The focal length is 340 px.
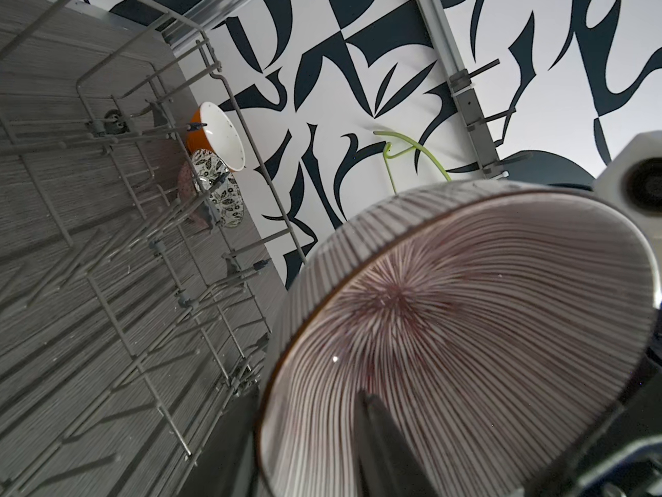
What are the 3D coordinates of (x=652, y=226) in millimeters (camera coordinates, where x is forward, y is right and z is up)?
(149, 127, 9)

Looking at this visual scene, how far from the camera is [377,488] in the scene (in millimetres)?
69

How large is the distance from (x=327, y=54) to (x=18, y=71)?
0.480 m

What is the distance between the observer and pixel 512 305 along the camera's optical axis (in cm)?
12.1

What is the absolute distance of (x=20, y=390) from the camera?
23.4cm

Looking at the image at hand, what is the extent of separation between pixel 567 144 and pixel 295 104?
1.636ft

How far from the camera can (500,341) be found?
125 mm

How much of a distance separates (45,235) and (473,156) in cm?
65.9

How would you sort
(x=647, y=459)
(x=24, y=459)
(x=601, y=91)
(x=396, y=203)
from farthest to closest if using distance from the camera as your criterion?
(x=601, y=91) → (x=24, y=459) → (x=647, y=459) → (x=396, y=203)

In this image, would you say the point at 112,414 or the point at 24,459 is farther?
the point at 112,414

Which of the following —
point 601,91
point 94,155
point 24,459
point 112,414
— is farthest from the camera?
point 601,91

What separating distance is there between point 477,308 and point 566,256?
0.031 m

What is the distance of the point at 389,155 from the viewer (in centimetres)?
67.4

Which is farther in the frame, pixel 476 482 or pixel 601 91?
pixel 601 91

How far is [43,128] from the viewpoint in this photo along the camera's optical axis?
0.308 m

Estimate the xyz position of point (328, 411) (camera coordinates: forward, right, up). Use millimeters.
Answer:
(116, -1, -49)

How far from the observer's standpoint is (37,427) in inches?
9.40

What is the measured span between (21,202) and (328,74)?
53.0 cm

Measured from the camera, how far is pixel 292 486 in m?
0.104

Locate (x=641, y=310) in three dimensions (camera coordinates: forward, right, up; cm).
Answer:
(11.0, 9.0, -1.6)

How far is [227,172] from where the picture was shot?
52.2 centimetres

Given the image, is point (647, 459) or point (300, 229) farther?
point (300, 229)

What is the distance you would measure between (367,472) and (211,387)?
397 mm
